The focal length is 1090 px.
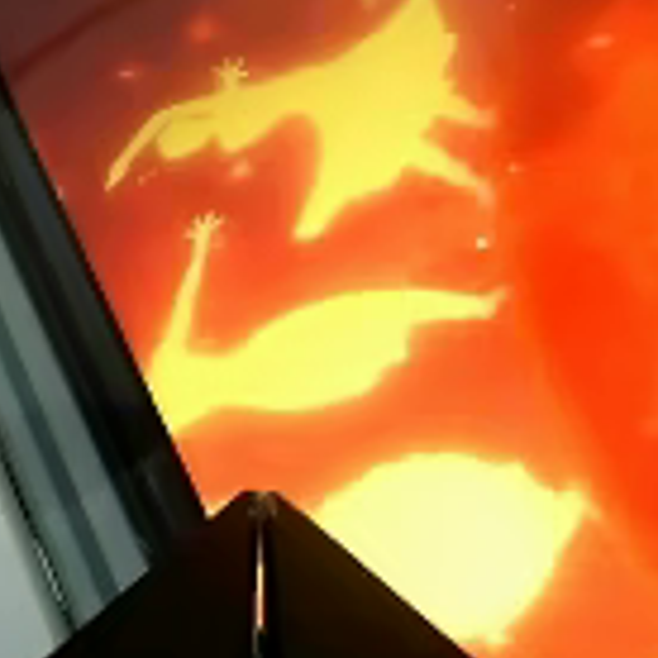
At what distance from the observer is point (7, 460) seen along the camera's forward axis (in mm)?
478

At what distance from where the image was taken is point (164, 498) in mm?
450

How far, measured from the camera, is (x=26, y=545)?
1.496 ft

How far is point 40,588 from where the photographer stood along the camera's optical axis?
1.467ft

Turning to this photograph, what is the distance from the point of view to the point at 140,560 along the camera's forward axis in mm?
442

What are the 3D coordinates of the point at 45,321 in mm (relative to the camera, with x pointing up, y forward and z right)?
(3, 496, -130)

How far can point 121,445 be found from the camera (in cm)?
46.5

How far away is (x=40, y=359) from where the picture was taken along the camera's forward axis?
0.49 metres

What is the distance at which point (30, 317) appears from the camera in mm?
497

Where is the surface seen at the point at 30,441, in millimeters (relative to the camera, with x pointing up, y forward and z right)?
(-50, 476, -132)

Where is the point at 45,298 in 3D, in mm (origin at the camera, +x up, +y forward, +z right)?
(14, 497, -131)

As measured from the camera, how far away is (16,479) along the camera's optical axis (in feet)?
1.55
